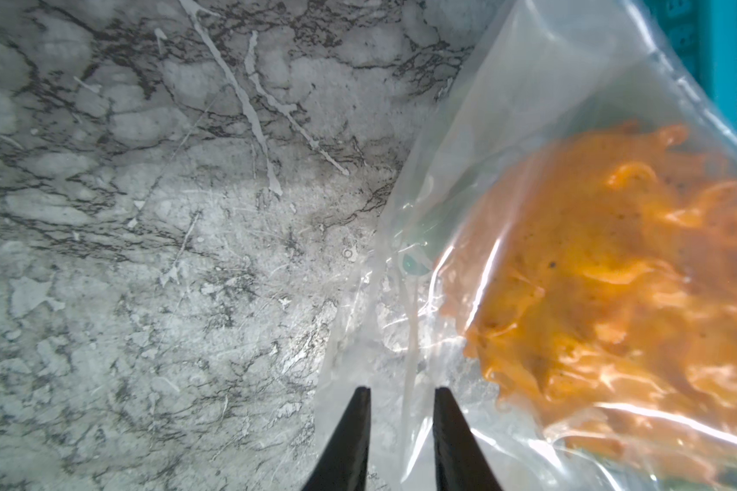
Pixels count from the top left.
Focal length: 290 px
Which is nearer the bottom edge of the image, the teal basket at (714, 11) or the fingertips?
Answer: The fingertips
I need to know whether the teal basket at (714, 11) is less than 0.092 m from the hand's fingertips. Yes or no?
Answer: No
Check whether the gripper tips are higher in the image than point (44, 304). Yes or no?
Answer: No
